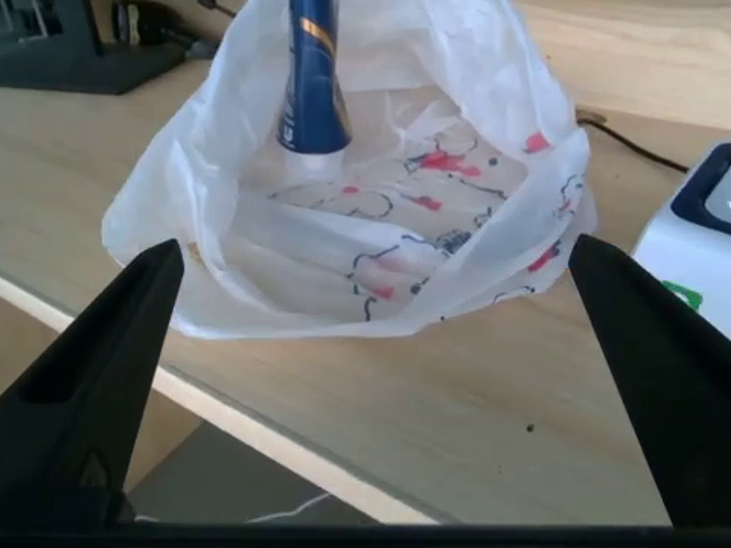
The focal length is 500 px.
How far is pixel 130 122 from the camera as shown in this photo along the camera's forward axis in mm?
478

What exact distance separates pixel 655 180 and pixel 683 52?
0.17 m

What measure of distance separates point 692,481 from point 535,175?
0.24 metres

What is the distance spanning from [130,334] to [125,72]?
60.8 cm

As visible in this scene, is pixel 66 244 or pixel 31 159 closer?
pixel 66 244

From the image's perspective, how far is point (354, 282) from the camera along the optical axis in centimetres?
27.0

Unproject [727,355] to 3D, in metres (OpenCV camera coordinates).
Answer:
(0.059, 0.013, 0.084)

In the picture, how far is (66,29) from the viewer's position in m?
0.62

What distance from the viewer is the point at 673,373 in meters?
0.09

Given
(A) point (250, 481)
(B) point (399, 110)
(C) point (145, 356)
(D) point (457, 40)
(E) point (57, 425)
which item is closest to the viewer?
(E) point (57, 425)

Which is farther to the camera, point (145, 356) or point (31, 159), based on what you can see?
point (31, 159)

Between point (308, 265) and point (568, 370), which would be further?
point (308, 265)

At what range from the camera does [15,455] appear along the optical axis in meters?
0.06

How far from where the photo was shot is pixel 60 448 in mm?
64

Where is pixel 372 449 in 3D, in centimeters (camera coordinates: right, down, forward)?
(0.2, 7.1, 20.1)

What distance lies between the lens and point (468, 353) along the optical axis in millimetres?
242

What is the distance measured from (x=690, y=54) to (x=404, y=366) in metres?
0.46

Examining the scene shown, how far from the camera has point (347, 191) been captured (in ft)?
1.21

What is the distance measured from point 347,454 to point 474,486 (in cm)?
5.0

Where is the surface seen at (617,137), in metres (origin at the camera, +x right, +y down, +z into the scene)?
(0.237, -0.128, 0.480)

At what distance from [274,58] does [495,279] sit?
0.866 feet

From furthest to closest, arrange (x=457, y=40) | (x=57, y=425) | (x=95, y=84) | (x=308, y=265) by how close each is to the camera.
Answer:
(x=95, y=84), (x=457, y=40), (x=308, y=265), (x=57, y=425)

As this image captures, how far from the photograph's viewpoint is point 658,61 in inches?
19.57
